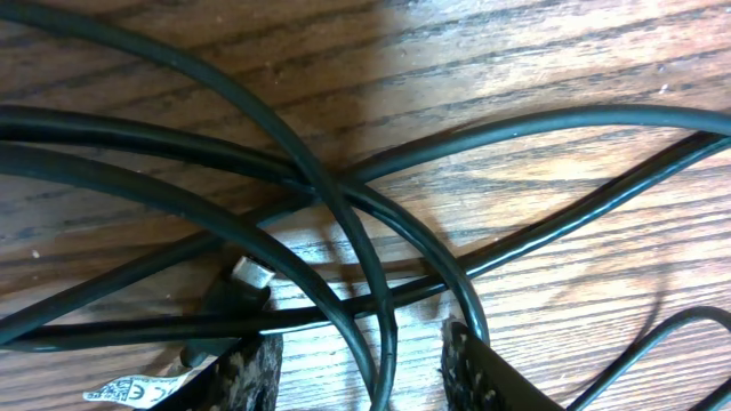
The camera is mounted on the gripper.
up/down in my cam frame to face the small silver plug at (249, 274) up
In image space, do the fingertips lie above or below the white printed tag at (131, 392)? above
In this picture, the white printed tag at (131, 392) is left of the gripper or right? left
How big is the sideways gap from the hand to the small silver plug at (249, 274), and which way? left 1.0 in
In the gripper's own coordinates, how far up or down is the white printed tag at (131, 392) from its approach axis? down 0.5 in
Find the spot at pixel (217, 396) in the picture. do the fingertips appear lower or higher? higher
